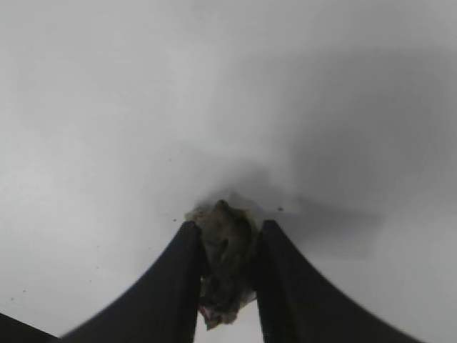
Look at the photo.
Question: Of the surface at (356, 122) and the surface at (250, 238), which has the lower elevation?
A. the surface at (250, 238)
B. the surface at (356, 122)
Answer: B. the surface at (356, 122)

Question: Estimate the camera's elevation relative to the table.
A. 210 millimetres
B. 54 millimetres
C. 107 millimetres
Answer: C. 107 millimetres

